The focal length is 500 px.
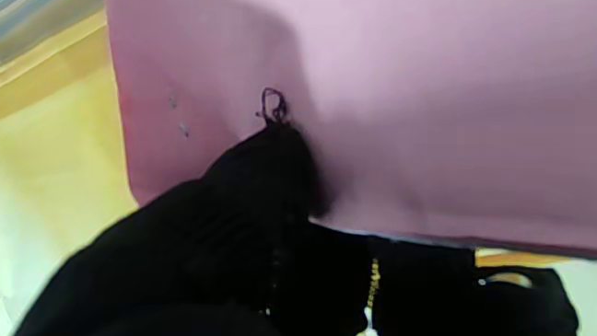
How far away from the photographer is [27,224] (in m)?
0.468

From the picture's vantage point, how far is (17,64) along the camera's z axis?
0.513 meters

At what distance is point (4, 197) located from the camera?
0.479 metres

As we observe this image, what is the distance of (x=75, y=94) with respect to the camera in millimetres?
490

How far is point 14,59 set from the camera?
1.692 ft

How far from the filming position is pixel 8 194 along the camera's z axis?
47.9cm
